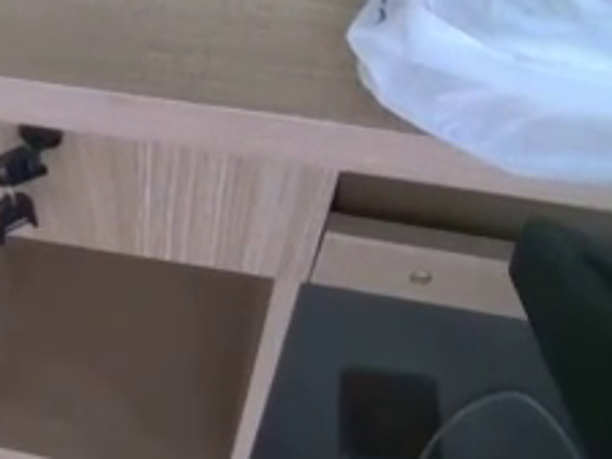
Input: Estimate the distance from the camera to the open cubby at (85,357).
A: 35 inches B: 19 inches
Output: A
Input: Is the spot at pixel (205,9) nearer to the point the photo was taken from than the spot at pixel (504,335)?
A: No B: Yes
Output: B
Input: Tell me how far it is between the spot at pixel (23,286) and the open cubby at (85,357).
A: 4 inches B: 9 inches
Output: A
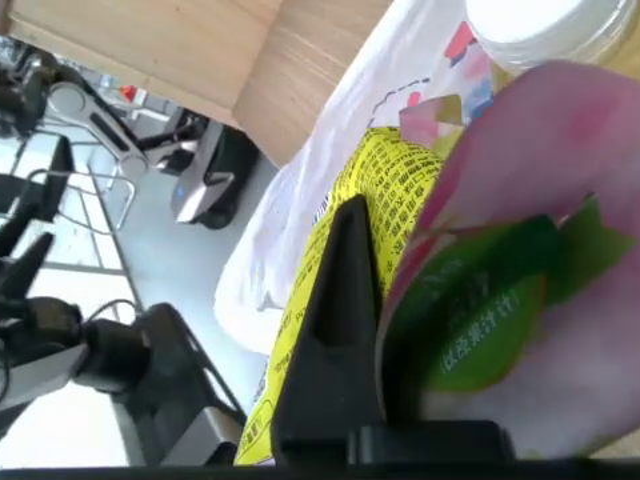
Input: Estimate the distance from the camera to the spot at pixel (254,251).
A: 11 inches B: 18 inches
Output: A
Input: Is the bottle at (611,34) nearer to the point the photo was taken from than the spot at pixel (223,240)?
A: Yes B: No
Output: A
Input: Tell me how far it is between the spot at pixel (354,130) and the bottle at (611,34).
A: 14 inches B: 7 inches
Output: B
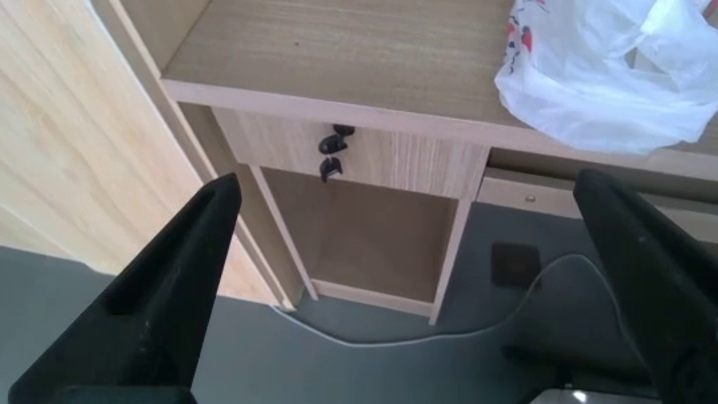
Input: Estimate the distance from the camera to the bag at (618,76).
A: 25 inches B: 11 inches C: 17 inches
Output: B
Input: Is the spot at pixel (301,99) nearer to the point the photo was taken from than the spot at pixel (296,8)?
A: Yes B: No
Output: A
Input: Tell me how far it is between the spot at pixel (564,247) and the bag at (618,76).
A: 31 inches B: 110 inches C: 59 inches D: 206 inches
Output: A
